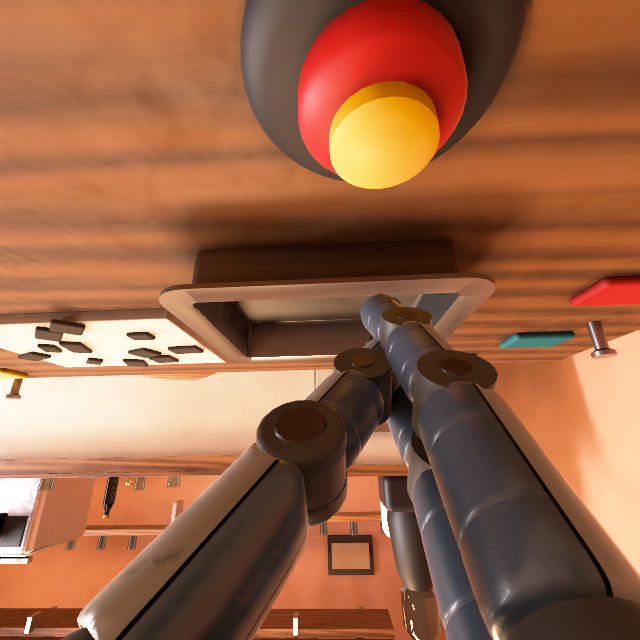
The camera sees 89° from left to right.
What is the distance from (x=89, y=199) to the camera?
22.2 cm

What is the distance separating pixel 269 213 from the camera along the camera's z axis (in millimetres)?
238

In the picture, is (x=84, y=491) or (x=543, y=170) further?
(x=84, y=491)

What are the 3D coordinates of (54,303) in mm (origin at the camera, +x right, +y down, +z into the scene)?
(-306, -19, 377)

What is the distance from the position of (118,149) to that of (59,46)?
5.1 cm

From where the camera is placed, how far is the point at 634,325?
0.49 metres

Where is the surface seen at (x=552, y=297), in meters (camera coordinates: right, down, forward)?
(0.275, -0.027, 0.387)

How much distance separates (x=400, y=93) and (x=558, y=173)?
0.15 m

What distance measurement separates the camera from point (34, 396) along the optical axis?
1981 mm

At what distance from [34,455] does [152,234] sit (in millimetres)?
2339

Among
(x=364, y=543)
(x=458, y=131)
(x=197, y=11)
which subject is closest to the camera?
(x=197, y=11)

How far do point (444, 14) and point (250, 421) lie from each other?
1.93m

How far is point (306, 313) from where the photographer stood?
41.1 centimetres

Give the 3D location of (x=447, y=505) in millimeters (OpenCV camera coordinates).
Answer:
(21, 30, 54)

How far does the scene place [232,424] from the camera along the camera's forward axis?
186.1 centimetres

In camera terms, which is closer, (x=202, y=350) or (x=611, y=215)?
(x=611, y=215)

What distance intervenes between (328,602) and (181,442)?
11.211 ft

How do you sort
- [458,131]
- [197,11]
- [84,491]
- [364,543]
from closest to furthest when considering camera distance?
[197,11] < [458,131] < [84,491] < [364,543]

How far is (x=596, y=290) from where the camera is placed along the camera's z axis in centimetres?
34.7

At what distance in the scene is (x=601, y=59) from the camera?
0.479ft

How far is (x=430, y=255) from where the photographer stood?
0.863 feet

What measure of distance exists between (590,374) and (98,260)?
7.096 ft

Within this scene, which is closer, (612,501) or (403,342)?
(403,342)
